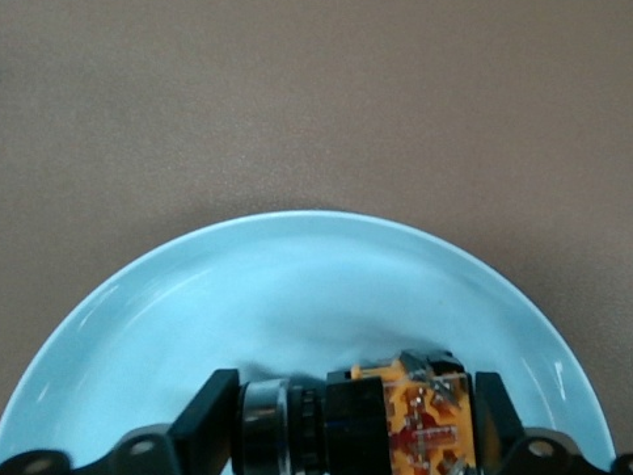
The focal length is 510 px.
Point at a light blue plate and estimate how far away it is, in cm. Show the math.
Location: (286, 293)
Opposite edges: (48, 340), (561, 338)
Apparent size = √((561 - 48)² + (340 - 338)²) = 513 px
Physical size ≈ 14.8 cm
Depth = focal length × physical size / apparent size = 510 × 14.8 / 513 = 14.7 cm
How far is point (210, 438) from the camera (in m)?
0.130
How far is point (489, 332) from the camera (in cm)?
16.0
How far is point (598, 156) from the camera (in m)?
0.172
